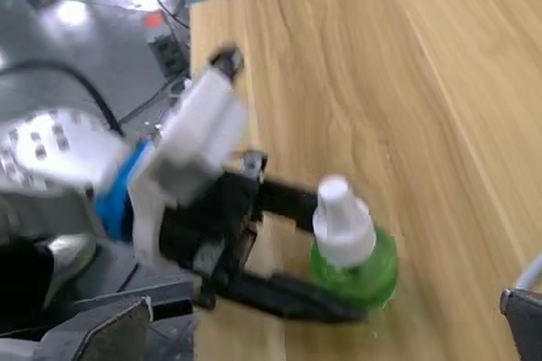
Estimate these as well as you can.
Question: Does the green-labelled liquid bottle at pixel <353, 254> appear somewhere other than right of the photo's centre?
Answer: no

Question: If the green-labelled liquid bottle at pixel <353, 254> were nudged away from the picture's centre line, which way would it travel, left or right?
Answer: right

